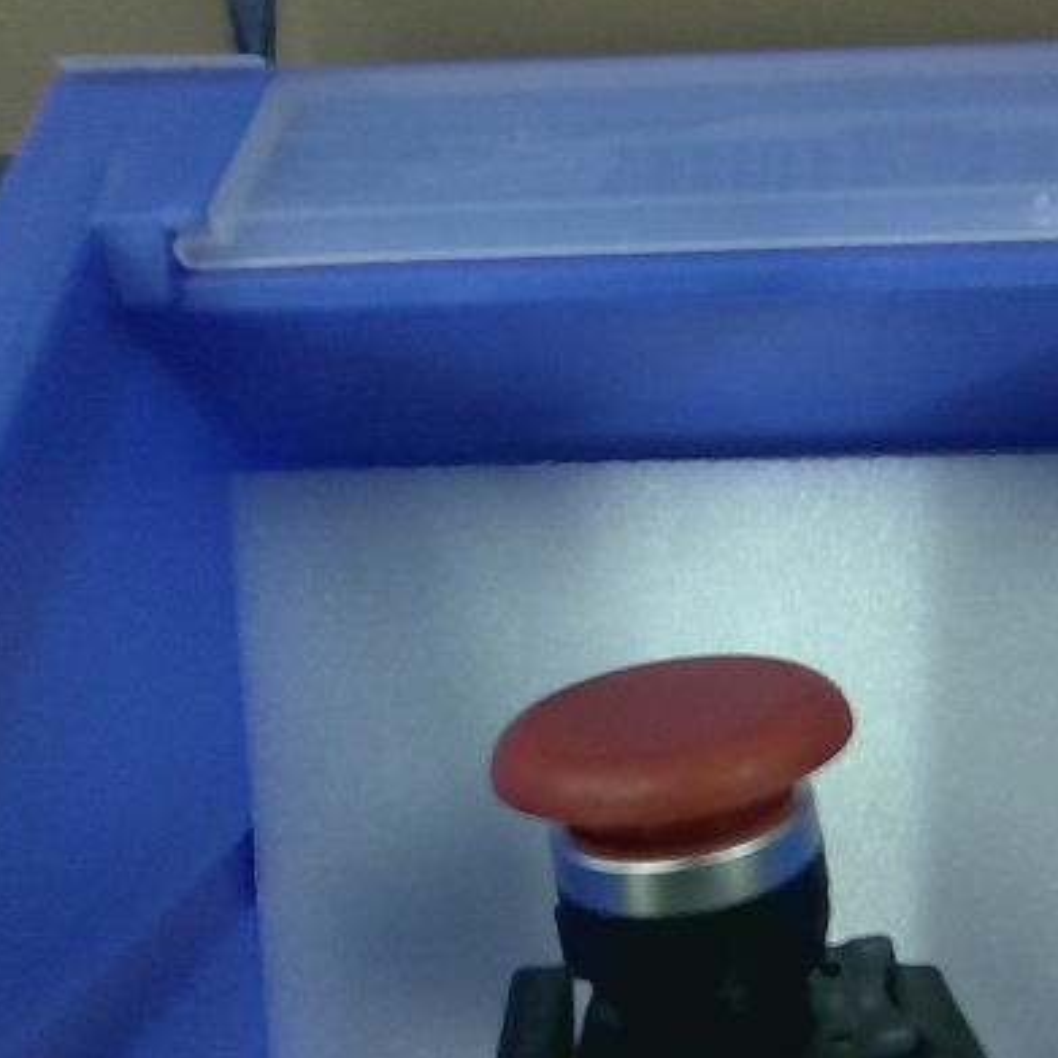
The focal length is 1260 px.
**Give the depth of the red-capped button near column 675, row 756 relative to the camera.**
13.9 centimeters

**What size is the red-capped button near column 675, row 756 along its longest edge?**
4.2 centimeters

